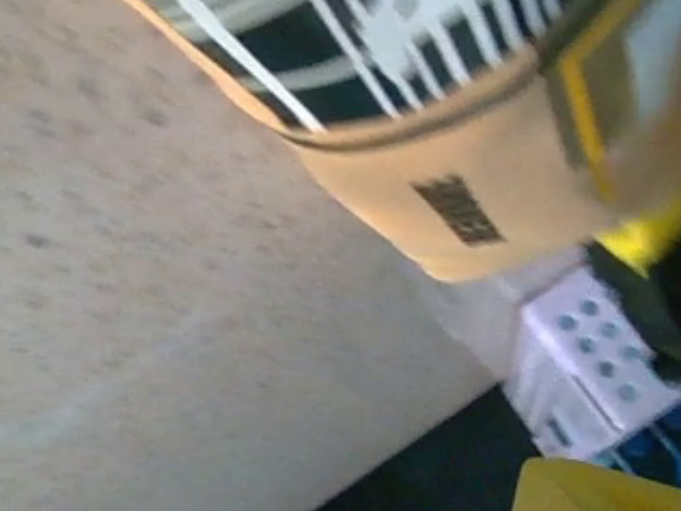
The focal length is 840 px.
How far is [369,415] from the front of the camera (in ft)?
1.640

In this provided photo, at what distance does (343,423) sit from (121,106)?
0.353 metres

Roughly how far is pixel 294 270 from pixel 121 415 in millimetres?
76

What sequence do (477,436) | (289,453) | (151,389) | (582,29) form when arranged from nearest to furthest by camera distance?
1. (582,29)
2. (151,389)
3. (289,453)
4. (477,436)

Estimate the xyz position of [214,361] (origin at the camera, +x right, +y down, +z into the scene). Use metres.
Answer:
(-0.043, 0.035, 0.282)

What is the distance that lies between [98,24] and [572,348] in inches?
15.33

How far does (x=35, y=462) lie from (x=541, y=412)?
1.327ft

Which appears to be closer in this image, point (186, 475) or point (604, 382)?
point (186, 475)

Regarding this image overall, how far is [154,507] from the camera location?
389mm

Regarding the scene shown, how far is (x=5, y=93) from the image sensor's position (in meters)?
0.128

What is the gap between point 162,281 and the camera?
213 millimetres

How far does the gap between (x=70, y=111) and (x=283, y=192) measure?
7.9 centimetres

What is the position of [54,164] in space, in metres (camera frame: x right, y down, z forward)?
(-0.053, -0.017, 0.149)

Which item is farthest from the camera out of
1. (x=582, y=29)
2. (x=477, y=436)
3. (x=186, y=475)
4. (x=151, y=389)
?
(x=477, y=436)

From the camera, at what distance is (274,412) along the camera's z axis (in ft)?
1.240

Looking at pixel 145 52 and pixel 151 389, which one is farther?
pixel 151 389

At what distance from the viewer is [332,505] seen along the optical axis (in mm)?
715

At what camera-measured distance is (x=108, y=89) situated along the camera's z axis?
14.2cm

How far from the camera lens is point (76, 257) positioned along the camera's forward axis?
0.179 meters

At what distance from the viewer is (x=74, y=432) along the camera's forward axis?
260 mm

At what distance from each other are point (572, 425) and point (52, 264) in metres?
0.416

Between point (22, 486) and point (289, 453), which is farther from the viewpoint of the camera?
point (289, 453)

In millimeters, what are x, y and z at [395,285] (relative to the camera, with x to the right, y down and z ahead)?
(20, 11, 329)
